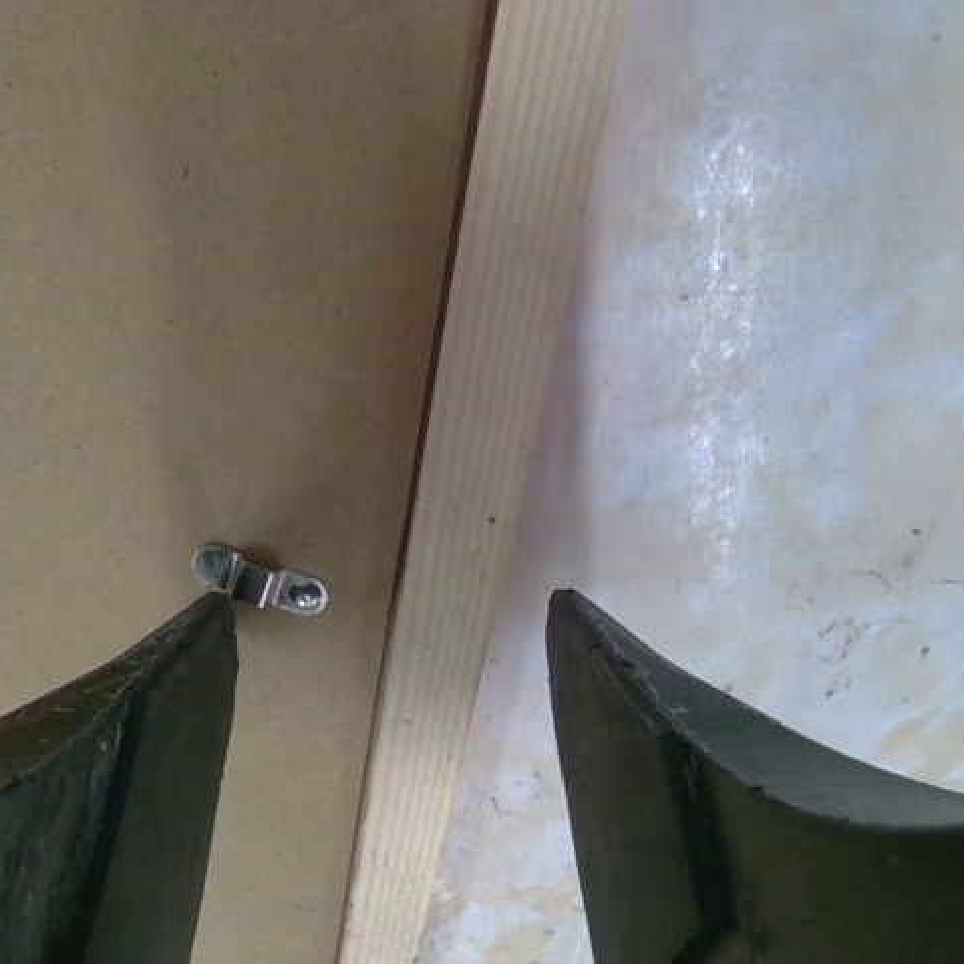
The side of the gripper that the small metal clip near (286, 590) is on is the left.
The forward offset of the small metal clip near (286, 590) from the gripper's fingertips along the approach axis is 8 millimetres.
